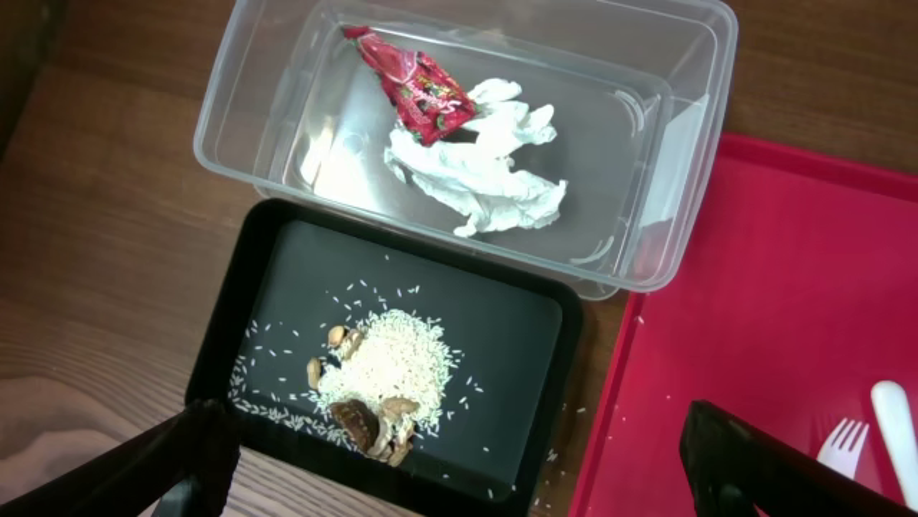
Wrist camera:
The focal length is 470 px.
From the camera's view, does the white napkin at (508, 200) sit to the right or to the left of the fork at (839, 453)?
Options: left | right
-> left
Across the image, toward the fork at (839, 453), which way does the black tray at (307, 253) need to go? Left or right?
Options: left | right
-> right
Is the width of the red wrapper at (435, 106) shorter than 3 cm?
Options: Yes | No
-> No
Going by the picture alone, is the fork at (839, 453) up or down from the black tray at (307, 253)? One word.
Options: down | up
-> down
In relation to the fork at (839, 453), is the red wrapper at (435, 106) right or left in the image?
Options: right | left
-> left
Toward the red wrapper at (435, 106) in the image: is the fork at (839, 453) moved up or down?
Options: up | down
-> up
